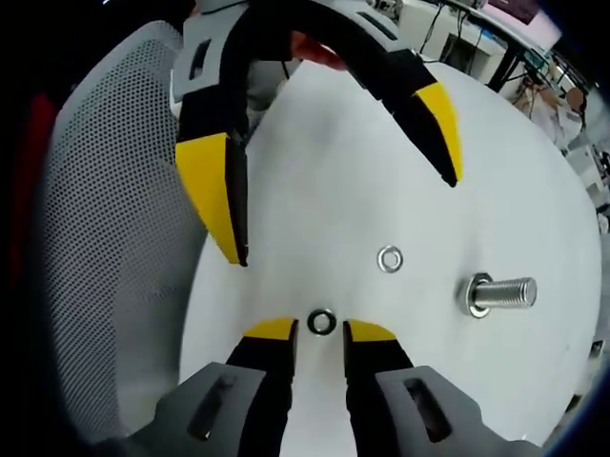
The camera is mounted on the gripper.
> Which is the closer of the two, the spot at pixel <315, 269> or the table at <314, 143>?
spot at pixel <315, 269>
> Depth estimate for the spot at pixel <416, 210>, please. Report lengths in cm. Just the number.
14.8
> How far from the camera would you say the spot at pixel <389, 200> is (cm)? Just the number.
15.1
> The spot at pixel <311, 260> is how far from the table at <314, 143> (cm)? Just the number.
10.3
